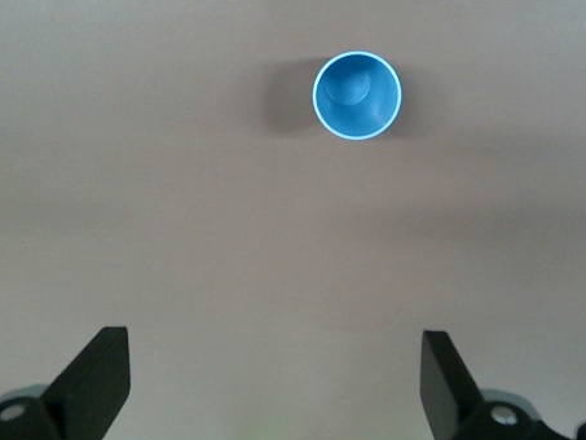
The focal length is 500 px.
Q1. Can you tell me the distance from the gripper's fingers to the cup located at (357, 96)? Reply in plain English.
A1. The gap from the gripper tips to the cup located at (357, 96) is around 40.0 cm.

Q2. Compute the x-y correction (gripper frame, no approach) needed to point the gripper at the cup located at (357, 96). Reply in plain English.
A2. To line the gripper up with the cup located at (357, 96) in its own frame, it should move 6.3 cm to the right and 8.2 cm up.

